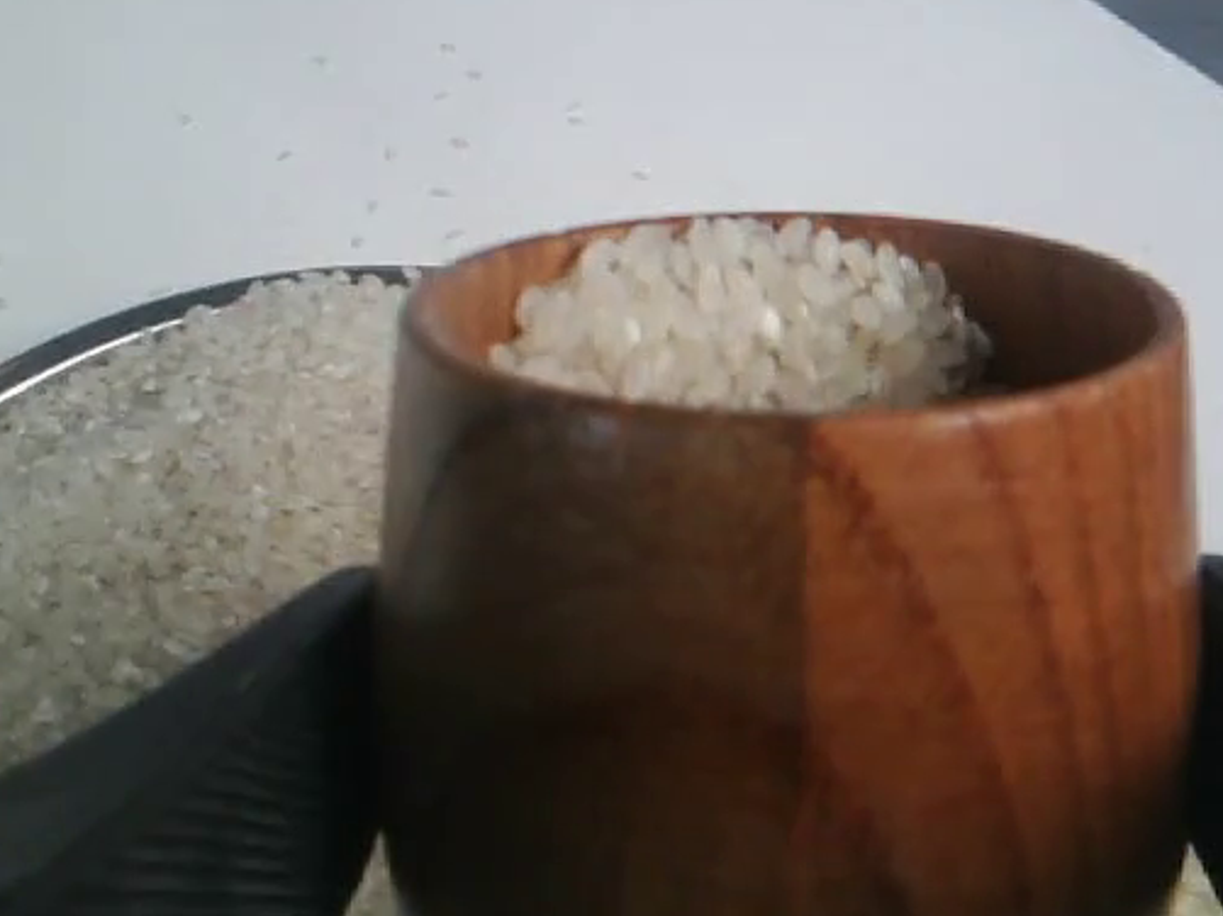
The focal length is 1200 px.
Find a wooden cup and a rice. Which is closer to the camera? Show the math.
Wooden cup: at (785, 715), depth ≈ 7.7 cm
Rice: at (169, 493), depth ≈ 24.0 cm
Depths: 7.7 < 24.0
Closer to the camera: wooden cup
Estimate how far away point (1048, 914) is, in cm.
8.6
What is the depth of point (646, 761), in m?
0.078
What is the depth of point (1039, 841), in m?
0.084
